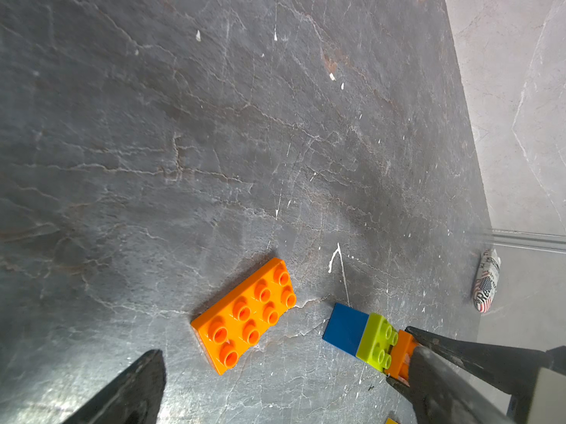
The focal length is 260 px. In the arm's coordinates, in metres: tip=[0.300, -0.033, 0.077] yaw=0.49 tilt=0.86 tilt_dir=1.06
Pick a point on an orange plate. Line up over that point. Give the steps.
Orange plate: pixel (231, 325)
Spot straight below the gripper: (212, 319)
Error right in the image ≈ 0.012 m
Error up in the image ≈ -0.007 m
Image right, in the arm's axes = (cos(yaw), sin(yaw)) = (cos(0.49), sin(0.49)) = (0.882, 0.471)
Image up, in the arm's axes = (-sin(yaw), cos(yaw)) = (-0.471, 0.882)
Move = error right × image right + error up × image up = 0.012 × (0.882, 0.471) + (-0.007) × (-0.471, 0.882) = (0.014, -0.001) m
New position = tip + move = (0.300, -0.033) + (0.014, -0.001) = (0.314, -0.034) m
Length of the move = √(0.014² + (-0.001)²) = 0.014 m
Lined up before moving (within 0.02 m)? 0.014 < 0.02, so yes
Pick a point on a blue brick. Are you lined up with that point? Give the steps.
Blue brick: pixel (344, 330)
Spot straight below the gripper: (212, 319)
Error right in the image ≈ 0.111 m
Error up in the image ≈ -0.038 m
Image right, in the arm's axes = (cos(yaw), sin(yaw)) = (cos(0.49), sin(0.49)) = (0.882, 0.471)
Image up, in the arm's axes = (-sin(yaw), cos(yaw)) = (-0.471, 0.882)
Move = error right × image right + error up × image up = 0.111 × (0.882, 0.471) + (-0.038) × (-0.471, 0.882) = (0.116, 0.019) m
New position = tip + move = (0.300, -0.033) + (0.116, 0.019) = (0.416, -0.014) m
Length of the move = √(0.116² + 0.019²) = 0.118 m
Lined up (within 0.02 m)? 0.118 ≥ 0.02, so no
